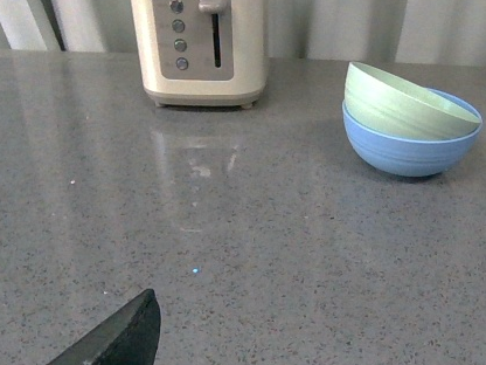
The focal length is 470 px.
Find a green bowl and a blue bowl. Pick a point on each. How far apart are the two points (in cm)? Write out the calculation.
Green bowl: at (388, 103), depth ≈ 39.6 cm
Blue bowl: at (401, 156), depth ≈ 41.3 cm
Difference in the image plane ≈ 4.5 cm
Depth difference = 41.3 - 39.6 = 1.7 cm
Straight-line distance = sqrt(difference in the image plane^2 + depth difference^2) = sqrt(4.5^2 + 1.7^2) = 4.8 cm
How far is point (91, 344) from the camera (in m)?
0.079
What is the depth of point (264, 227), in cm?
37.6
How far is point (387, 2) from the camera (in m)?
0.768
